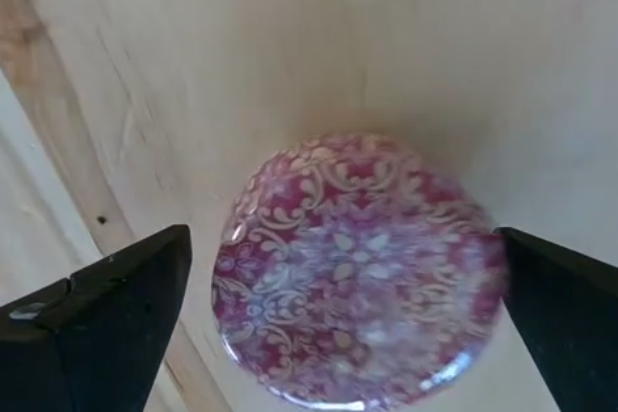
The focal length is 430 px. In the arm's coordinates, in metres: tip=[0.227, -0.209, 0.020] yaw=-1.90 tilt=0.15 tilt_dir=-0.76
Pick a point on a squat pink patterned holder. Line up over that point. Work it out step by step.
Squat pink patterned holder: pixel (360, 274)
Spot straight below the gripper: (342, 254)
Gap right in the picture: about 0.000 m
Gap up in the picture: about 0.006 m, ignoring height (the point only appears below the landing spot because of the viewpoint)
Picture right, in the arm's axes = (cos(yaw), sin(yaw)) = (cos(-1.90), sin(-1.90)) = (-0.323, -0.946)
Picture up, in the arm's axes = (-sin(yaw), cos(yaw)) = (0.946, -0.323)
Move = gap right * picture right + gap up * picture up = 0.000 * (-0.323, -0.946) + 0.006 * (0.946, -0.323) = (0.006, -0.002) m
Goal = tip + move = (0.227, -0.209) + (0.006, -0.002) = (0.233, -0.211) m
Length of the move = sqrt(0.006^2 + (-0.002)^2) = 0.006 m
Lined up before moving (within 0.02 m)? 0.006 < 0.02, so yes
